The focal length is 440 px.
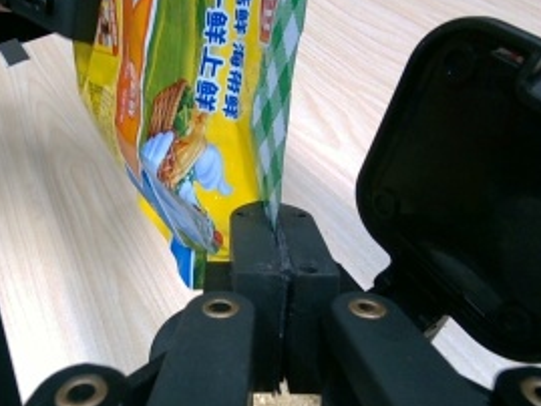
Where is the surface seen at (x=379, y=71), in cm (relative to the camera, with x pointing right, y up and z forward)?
(8.9, 10.9, 37.3)

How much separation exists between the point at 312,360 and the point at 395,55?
14.05 inches

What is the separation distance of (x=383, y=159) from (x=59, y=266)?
0.202 meters

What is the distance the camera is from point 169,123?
0.480 ft

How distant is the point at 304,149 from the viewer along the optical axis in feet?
1.027

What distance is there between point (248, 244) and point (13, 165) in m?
0.289

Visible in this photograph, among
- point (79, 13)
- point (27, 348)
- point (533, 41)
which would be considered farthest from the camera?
point (27, 348)

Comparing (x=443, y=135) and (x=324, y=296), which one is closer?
(x=324, y=296)

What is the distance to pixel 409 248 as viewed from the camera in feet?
0.462

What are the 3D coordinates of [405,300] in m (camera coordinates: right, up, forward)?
(0.041, -0.030, 0.138)

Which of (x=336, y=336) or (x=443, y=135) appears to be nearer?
(x=336, y=336)

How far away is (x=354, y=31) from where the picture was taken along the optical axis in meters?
0.414

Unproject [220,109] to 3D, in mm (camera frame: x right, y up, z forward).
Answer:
(-14, 26, 121)

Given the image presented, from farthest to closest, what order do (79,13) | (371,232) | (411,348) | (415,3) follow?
(415,3)
(79,13)
(371,232)
(411,348)

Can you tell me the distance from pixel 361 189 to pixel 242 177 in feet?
0.154

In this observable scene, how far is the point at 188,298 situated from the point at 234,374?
0.187 meters

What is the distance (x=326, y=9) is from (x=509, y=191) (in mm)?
381

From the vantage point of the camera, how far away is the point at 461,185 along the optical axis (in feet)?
0.403

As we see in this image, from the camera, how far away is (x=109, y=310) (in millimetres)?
233

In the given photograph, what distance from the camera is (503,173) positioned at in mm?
113

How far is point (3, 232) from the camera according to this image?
0.880 ft

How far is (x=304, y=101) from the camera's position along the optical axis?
1.144 ft
